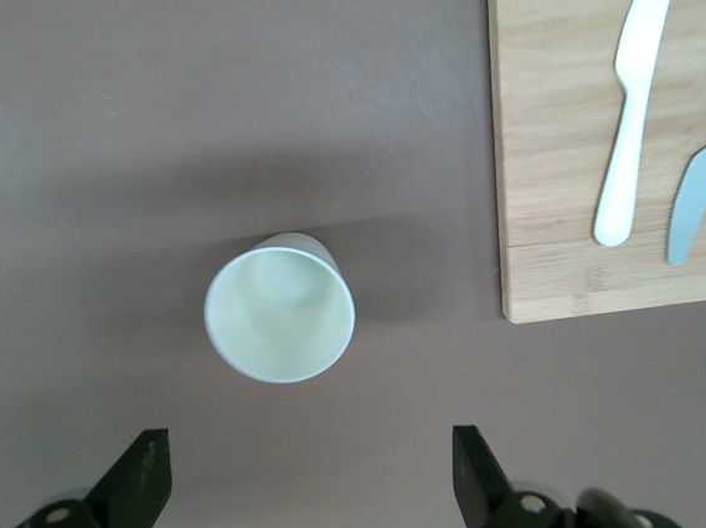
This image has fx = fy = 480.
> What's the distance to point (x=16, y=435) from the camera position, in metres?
approx. 0.350 metres
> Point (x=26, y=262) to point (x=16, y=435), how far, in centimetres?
approx. 13.7 centimetres
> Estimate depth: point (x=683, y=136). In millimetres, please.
approx. 296 millimetres
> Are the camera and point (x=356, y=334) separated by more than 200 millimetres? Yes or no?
yes
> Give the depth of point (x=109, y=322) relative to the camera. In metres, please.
approx. 0.330 metres
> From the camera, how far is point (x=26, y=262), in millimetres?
approx. 316 millimetres
